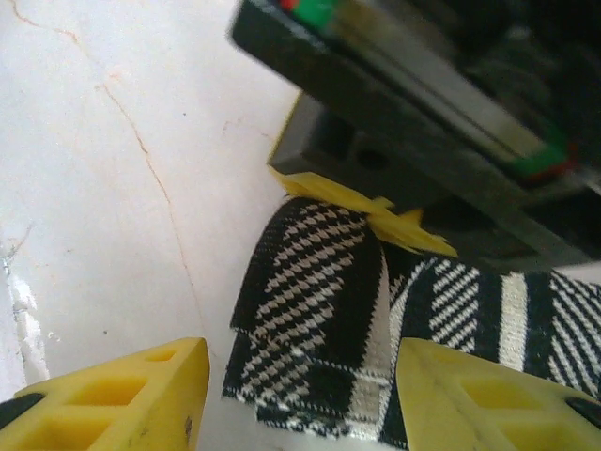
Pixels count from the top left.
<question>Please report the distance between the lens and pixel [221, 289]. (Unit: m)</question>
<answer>It's about 0.133 metres away.</answer>
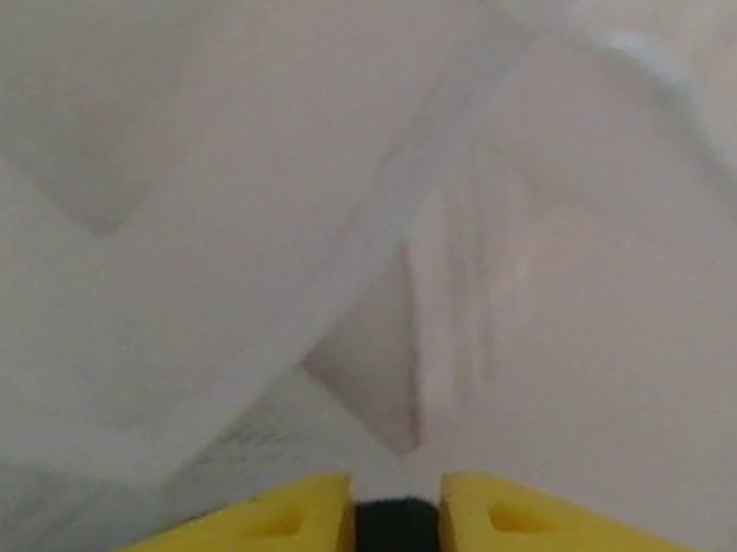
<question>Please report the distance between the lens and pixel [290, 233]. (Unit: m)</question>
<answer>It's about 0.184 metres away.</answer>
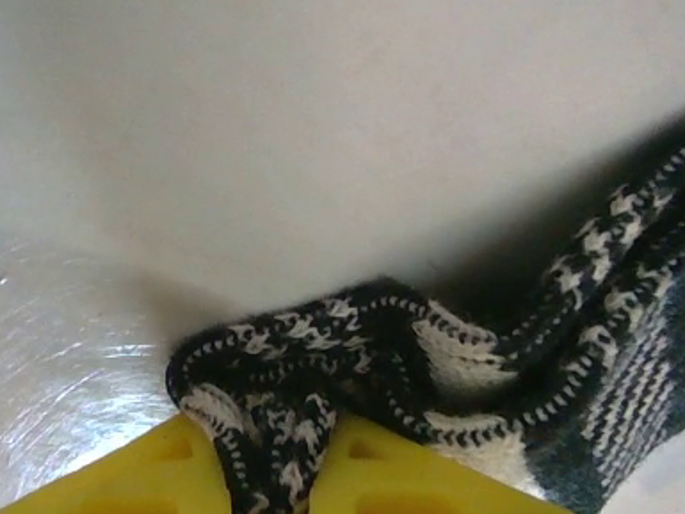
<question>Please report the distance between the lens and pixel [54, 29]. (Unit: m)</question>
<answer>It's about 0.050 metres away.</answer>
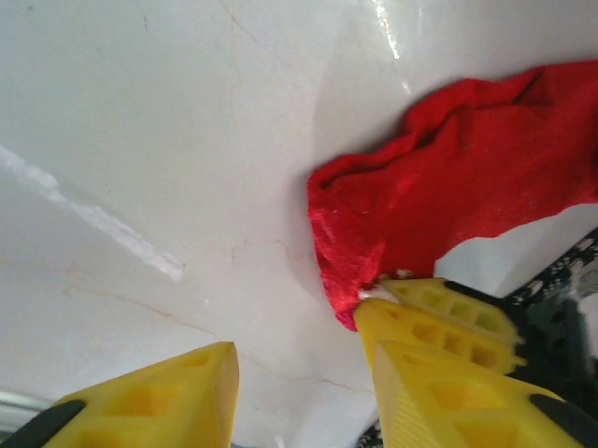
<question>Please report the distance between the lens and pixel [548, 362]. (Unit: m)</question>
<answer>It's about 0.151 metres away.</answer>
